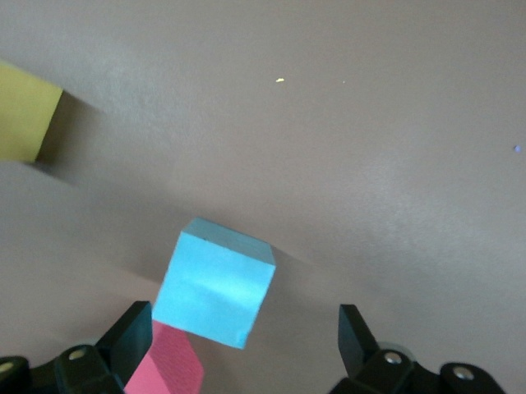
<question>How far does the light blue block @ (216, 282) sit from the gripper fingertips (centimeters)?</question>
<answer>3.9 centimeters</answer>
